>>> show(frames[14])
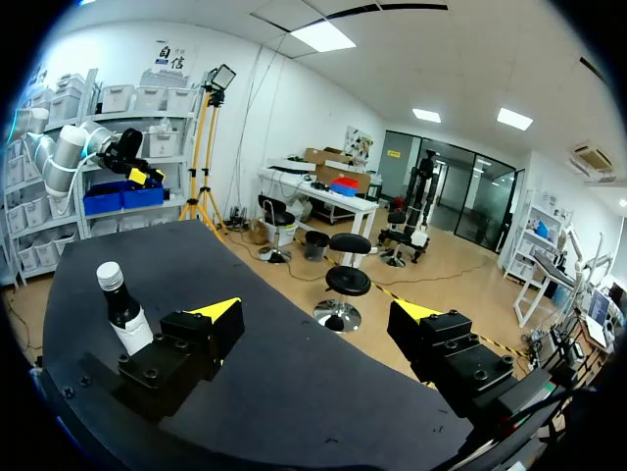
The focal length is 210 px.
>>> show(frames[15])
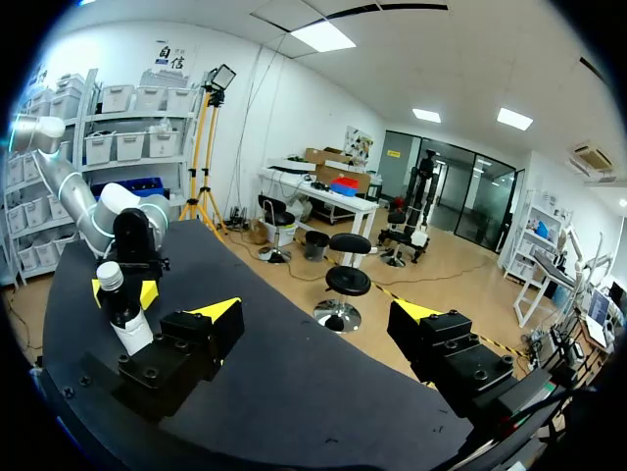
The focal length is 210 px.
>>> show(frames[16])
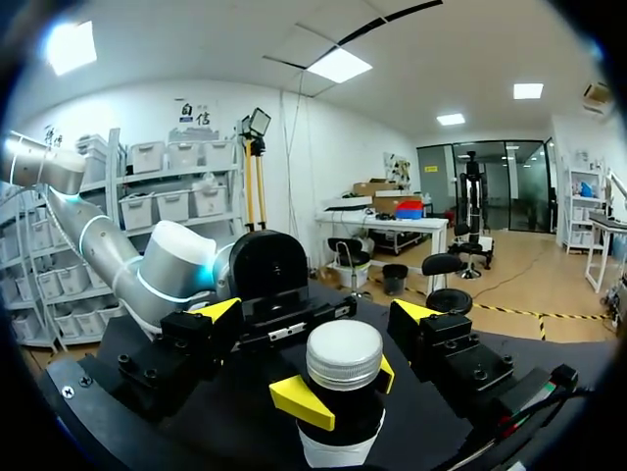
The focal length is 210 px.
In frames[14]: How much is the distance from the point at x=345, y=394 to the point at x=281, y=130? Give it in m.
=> about 2.99 m
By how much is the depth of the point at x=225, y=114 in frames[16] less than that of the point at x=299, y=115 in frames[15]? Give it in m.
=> 0.92 m
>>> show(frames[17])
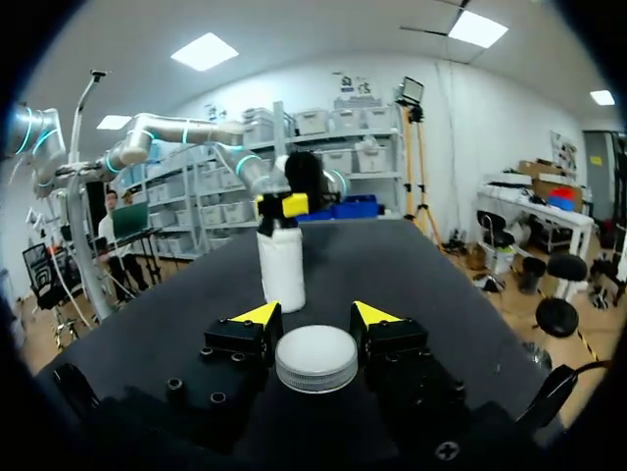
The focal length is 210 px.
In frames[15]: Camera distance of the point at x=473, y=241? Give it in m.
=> about 3.95 m
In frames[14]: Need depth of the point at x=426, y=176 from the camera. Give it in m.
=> about 2.42 m
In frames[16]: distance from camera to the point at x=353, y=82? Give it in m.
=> about 2.13 m
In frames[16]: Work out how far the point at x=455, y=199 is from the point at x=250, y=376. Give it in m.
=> about 5.36 m
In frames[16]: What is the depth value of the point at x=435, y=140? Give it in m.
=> about 4.23 m
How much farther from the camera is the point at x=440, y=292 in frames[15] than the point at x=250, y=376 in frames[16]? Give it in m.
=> 1.70 m
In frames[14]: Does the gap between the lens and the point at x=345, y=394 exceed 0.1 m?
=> yes
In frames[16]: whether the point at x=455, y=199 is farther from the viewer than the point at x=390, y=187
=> yes
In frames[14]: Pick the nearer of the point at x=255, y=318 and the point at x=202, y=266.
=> the point at x=255, y=318
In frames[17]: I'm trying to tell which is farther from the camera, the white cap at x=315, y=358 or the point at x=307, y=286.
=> the point at x=307, y=286
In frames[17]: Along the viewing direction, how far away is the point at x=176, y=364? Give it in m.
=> about 0.18 m
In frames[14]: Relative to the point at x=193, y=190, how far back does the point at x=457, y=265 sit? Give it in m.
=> about 1.06 m
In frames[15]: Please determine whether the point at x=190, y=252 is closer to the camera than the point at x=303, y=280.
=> yes
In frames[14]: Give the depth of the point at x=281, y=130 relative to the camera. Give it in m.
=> about 2.62 m
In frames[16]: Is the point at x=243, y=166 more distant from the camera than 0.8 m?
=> yes
